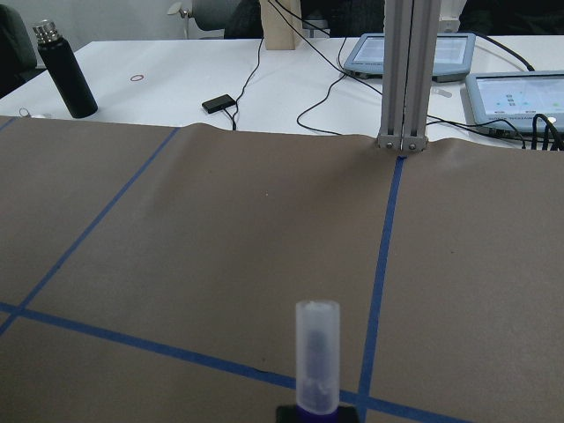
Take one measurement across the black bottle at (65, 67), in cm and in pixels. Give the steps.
Physical size ≈ 7.0 cm
Endpoints: (50, 75), (77, 62)
Apparent size = √((77 - 50)² + (75 - 62)²) = 30 px
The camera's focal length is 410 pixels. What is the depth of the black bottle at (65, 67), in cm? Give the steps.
Depth = focal length · physical size / apparent size = 410 · 7.0 / 30 = 95.7 cm
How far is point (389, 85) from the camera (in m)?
0.544
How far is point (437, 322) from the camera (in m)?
0.399
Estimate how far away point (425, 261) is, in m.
0.455
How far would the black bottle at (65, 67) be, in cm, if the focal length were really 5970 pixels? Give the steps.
Depth = focal length · physical size / apparent size = 5970 · 7.0 / 30 = 1393.0 cm
